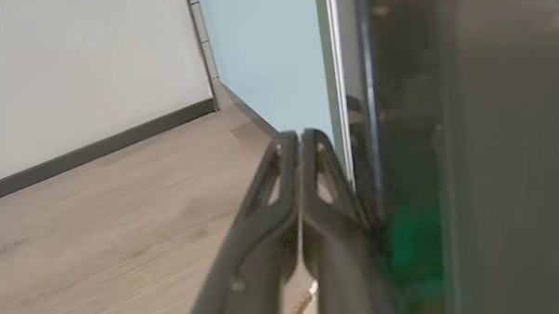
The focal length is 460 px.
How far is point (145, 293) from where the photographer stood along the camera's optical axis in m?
0.78

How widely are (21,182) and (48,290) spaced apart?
0.37 metres

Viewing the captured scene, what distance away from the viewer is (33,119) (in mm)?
1093

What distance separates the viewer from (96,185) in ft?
3.36

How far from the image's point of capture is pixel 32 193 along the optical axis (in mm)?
1031

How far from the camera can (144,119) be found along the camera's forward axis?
1219 millimetres

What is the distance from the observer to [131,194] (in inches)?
38.82

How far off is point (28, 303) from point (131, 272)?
0.16m

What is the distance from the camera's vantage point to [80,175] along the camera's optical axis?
1060mm

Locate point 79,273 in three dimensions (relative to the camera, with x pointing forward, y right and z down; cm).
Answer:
(82.7, -34.0, 19.6)

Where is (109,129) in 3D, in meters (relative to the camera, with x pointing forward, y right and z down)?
(1.191, -0.437, -0.071)

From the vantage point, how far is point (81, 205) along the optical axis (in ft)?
3.20

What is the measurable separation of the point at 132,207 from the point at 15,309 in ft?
0.84

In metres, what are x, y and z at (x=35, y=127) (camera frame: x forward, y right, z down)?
(1.106, -0.580, -0.072)

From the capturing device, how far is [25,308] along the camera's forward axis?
2.564ft
